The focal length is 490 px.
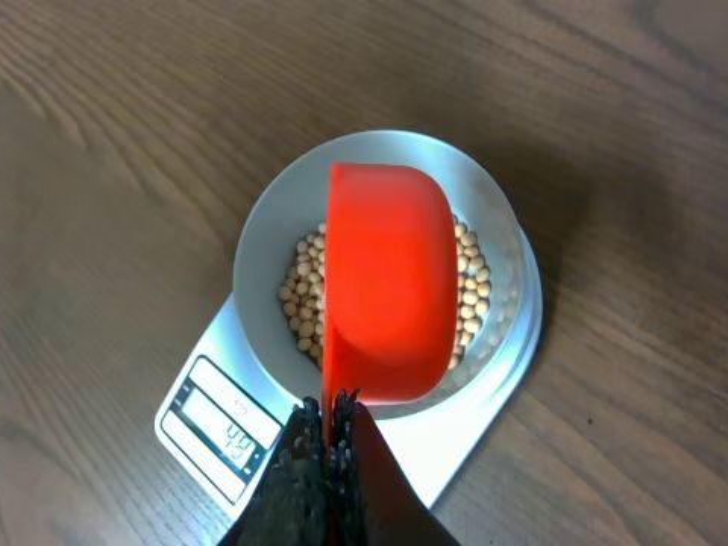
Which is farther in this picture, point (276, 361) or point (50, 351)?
point (50, 351)

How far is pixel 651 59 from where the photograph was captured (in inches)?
10.67

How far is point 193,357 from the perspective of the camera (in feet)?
0.925

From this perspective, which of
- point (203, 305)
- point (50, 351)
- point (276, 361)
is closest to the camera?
point (276, 361)

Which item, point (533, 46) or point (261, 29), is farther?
point (261, 29)

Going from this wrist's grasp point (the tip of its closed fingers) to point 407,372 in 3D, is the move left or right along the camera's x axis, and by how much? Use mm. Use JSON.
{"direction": "right", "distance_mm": 18}

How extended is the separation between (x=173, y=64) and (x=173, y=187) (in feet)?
0.332

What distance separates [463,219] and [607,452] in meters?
0.128

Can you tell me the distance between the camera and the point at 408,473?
0.237 meters

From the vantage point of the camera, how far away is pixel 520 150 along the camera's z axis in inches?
10.97

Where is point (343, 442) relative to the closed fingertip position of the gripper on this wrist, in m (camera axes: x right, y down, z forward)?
(0.006, -0.008, -0.017)

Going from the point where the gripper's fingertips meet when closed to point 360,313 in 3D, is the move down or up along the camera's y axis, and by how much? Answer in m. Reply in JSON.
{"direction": "up", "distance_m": 0.026}

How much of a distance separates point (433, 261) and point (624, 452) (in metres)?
0.191

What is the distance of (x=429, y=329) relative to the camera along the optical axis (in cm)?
10.2

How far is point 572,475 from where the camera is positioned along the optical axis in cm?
24.1

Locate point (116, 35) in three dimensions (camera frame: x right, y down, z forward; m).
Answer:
(-0.204, -0.196, 0.384)

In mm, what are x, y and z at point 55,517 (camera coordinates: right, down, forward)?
(-207, 165, 309)

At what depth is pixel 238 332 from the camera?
27.4cm

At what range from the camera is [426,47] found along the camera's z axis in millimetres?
307

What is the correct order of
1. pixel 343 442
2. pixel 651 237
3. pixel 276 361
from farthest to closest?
1. pixel 651 237
2. pixel 276 361
3. pixel 343 442

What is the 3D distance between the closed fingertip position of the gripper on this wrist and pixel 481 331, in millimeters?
138

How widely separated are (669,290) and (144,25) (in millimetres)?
403

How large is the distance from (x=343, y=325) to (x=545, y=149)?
21.9 centimetres

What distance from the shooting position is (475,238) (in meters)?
0.227

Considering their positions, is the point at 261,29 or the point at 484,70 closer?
the point at 484,70

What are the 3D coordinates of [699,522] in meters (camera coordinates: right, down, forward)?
(0.144, 0.108, 0.226)

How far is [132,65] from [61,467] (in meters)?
0.304
